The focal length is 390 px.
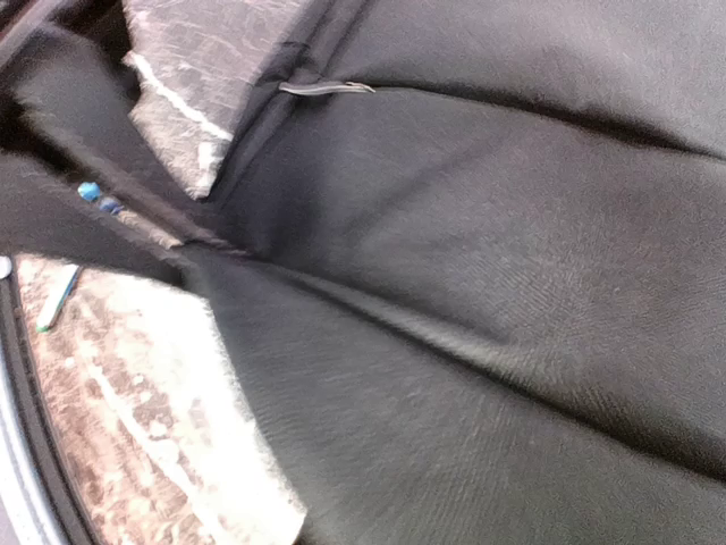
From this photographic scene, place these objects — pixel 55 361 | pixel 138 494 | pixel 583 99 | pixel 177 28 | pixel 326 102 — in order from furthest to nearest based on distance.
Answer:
pixel 177 28 → pixel 55 361 → pixel 138 494 → pixel 326 102 → pixel 583 99

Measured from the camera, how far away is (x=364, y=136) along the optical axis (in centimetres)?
12.8

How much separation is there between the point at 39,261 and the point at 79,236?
260 millimetres

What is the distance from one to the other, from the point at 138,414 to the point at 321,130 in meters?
0.18

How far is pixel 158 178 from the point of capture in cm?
7.9

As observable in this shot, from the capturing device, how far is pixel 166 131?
0.776 feet

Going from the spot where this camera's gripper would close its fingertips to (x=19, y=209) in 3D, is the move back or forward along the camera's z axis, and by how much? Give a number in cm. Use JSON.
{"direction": "back", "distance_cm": 3.4}

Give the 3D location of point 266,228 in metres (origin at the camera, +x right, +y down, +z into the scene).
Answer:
(-0.028, -0.014, 0.124)

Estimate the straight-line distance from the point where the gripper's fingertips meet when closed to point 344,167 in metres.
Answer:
0.09

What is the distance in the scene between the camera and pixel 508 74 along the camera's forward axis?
11.8cm

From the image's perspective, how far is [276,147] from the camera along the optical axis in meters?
0.14

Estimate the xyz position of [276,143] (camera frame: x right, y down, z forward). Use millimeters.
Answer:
(-29, -49, 141)

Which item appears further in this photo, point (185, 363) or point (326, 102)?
point (185, 363)

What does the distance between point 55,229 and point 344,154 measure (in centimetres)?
9.1

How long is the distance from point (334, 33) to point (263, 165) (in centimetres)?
7.0

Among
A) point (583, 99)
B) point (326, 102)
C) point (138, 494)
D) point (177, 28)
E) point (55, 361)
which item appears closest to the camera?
point (583, 99)

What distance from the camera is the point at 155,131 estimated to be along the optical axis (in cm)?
23.9

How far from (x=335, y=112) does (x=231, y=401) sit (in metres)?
0.14

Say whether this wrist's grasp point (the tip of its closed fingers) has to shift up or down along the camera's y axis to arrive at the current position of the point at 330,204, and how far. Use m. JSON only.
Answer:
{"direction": "up", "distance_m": 0.073}

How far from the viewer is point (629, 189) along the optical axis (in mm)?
97

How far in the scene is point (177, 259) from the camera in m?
0.08

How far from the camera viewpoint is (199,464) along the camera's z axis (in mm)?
179

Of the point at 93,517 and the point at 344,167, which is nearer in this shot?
the point at 344,167

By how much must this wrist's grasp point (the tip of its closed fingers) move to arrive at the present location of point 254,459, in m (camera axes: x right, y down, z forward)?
(-0.049, 0.040, 0.080)

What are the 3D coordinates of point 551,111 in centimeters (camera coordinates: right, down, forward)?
(6.8, -5.5, 11.3)

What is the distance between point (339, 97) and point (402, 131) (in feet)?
0.11
